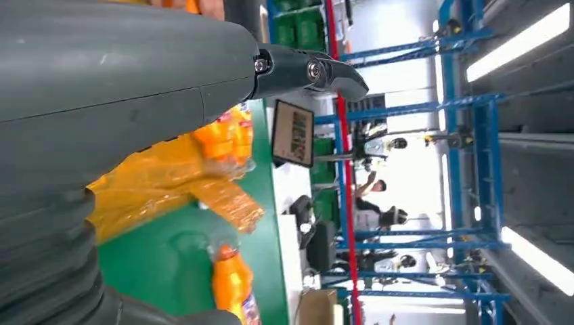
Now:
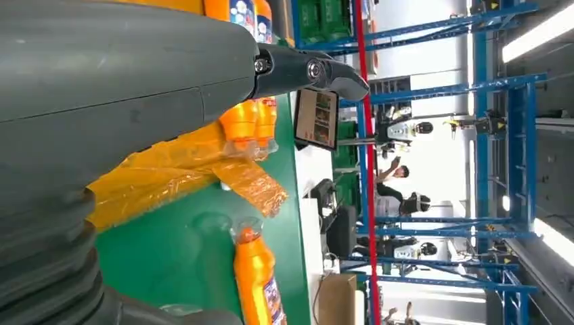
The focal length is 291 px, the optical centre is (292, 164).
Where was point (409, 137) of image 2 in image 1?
[385, 152]
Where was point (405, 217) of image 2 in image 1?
[383, 231]
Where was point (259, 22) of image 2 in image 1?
hidden
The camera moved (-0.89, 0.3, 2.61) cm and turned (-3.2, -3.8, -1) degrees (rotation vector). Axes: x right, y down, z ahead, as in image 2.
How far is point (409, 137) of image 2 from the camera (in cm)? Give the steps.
Match in image 1: (385, 152)
Lens distortion: small
With the camera's turn undone = (385, 152) rotated by (3.2, 3.8, 1) degrees = (408, 137)
Disparity in x = 408 - 409 = -1 px, too small to triangulate
Depth by eye ~ 387.2 cm
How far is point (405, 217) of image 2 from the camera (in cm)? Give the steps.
Match in image 1: (383, 231)
Lens distortion: small
With the camera's turn undone = (383, 231) rotated by (3.2, 3.8, 1) degrees = (402, 217)
Disparity in x = 402 - 405 = -3 px, too small to triangulate
Depth by eye ~ 270.4 cm
